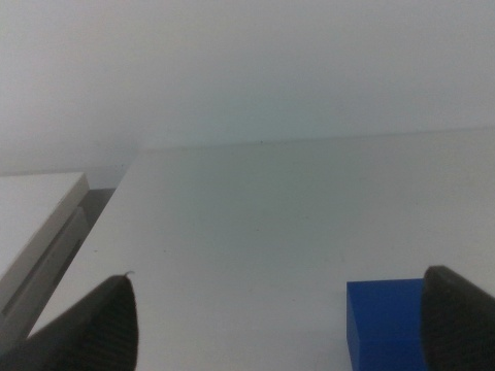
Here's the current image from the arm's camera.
1. How long is a straight line from the fingertips to the blue cube (centimeters)? Leave out the unit.
18.8
